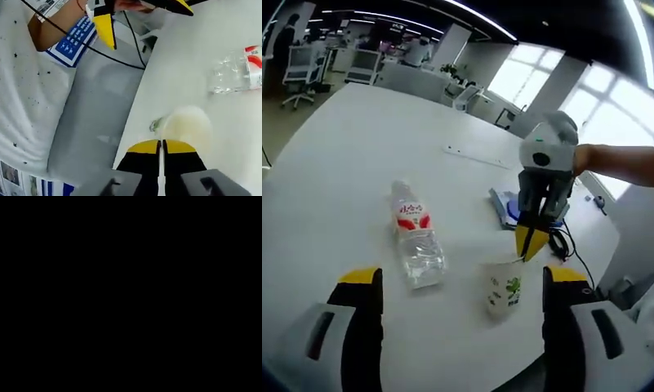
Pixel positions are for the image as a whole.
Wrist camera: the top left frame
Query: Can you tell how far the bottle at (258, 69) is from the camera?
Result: 8.9 cm
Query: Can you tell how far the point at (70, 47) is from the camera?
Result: 119.6 cm
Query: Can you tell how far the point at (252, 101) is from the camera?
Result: 12.0 cm
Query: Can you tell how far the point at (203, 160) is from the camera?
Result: 15.0 cm
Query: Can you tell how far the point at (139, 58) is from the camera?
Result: 36.2 cm
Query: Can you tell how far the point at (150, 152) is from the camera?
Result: 8.3 cm
